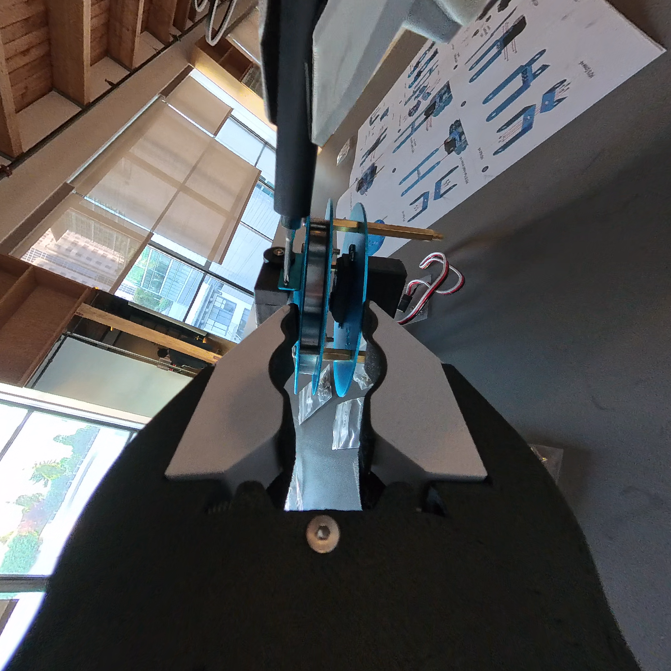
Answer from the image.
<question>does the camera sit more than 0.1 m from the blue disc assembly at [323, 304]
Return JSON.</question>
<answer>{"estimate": true}</answer>
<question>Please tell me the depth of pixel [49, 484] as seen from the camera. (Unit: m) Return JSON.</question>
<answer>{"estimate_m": 2.42}</answer>
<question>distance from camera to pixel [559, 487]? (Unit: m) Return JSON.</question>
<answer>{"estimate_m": 0.12}</answer>
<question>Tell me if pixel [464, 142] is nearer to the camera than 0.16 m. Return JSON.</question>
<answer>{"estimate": false}</answer>
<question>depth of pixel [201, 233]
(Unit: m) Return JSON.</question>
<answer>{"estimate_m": 3.99}</answer>
